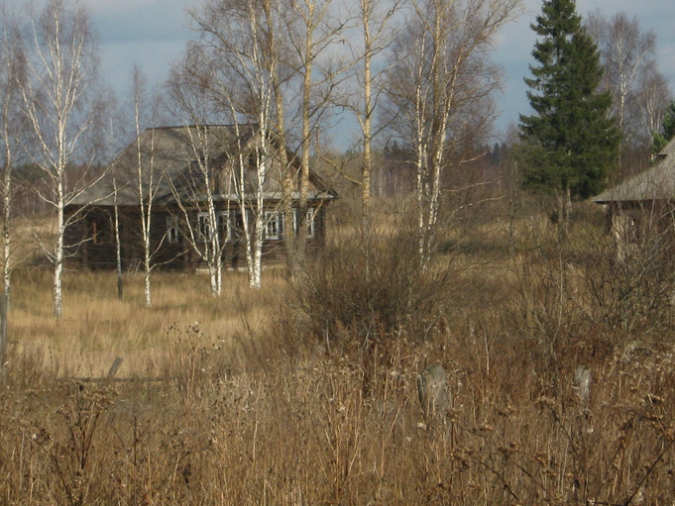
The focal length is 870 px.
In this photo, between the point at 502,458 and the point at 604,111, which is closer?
the point at 502,458

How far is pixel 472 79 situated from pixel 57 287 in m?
12.9

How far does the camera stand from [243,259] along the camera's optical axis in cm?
3208

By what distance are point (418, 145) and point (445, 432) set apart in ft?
63.8

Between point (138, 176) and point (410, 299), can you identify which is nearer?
point (410, 299)

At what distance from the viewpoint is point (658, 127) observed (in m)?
52.5

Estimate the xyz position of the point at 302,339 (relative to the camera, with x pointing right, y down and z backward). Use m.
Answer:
(-0.39, 0.96, -9.80)

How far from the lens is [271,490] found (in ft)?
13.3

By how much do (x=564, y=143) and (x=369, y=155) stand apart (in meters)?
17.1

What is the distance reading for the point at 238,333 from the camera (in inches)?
450

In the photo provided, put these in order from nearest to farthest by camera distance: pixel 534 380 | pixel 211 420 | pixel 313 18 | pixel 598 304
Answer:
pixel 211 420, pixel 534 380, pixel 598 304, pixel 313 18

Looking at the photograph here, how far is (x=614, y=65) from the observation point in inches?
1958

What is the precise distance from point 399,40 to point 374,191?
5598 millimetres

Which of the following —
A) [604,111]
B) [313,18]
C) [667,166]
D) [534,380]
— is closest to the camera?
[534,380]

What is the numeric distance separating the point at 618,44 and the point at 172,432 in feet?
164

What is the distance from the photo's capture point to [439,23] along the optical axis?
23.8m

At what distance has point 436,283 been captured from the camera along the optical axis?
32.9 ft

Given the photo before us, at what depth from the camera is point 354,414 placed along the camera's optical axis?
16.3 feet

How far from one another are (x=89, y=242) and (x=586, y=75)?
21595 millimetres

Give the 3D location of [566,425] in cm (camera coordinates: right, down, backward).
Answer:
(114, 87, -454)

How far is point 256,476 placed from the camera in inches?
162

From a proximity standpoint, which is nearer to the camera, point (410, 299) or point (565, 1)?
point (410, 299)

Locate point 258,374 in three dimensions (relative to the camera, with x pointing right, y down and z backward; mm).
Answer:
(-655, 1001, -7163)
